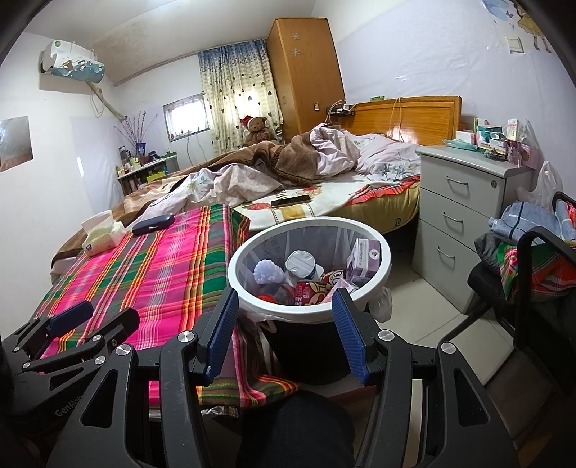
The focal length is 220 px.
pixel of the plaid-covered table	(151,266)
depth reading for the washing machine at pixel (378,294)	not in view
